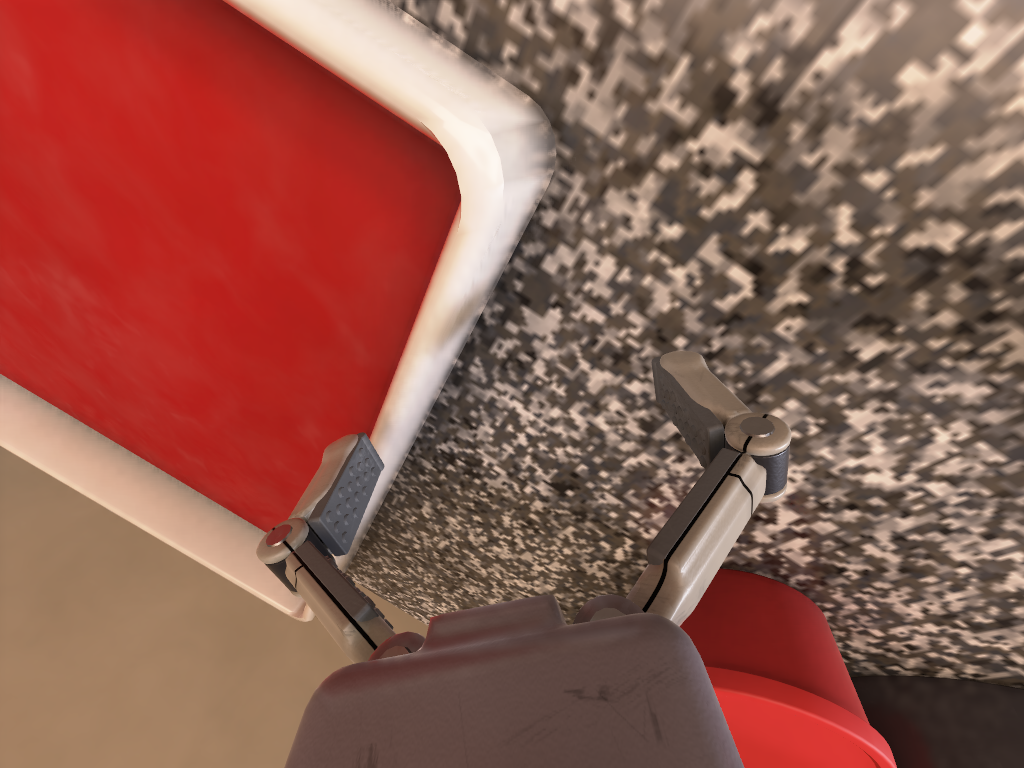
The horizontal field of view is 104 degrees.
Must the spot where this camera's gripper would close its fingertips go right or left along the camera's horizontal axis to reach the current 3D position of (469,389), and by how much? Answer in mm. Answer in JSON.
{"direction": "left", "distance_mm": 21}

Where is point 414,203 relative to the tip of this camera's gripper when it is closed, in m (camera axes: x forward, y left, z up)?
(0.010, 0.033, 0.073)

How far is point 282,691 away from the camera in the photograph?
1624 mm

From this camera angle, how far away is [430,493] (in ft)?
0.911

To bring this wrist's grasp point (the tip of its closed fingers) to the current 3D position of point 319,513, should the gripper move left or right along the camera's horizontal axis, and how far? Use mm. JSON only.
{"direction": "left", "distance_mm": 48}

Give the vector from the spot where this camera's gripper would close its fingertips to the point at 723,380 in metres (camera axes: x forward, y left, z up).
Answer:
(0.032, -0.087, 0.011)

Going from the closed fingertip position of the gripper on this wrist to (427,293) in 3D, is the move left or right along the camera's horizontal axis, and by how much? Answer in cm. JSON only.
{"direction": "left", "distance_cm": 2.3}

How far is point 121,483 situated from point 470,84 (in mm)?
449

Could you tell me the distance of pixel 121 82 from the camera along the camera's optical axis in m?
0.150

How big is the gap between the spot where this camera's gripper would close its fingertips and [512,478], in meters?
0.120

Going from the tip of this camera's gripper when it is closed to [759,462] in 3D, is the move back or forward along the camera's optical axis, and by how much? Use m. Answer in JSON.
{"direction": "back", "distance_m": 0.048}

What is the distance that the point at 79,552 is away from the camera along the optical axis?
1.615m

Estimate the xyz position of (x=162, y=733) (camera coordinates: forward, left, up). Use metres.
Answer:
(1.420, 1.240, -1.240)

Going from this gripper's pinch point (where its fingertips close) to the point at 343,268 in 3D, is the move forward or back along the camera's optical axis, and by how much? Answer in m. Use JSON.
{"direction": "forward", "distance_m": 0.036}

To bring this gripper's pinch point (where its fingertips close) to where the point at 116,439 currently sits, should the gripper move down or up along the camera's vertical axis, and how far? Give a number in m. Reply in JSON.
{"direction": "down", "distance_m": 0.039}

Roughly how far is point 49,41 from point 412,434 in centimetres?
20.4

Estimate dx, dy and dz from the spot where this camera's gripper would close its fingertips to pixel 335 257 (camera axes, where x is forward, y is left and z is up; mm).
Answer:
(35, 71, 61)

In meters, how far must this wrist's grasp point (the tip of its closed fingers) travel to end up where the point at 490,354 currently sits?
0.068

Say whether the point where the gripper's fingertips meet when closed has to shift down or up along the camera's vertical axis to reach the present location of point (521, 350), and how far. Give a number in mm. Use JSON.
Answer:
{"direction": "up", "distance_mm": 25}
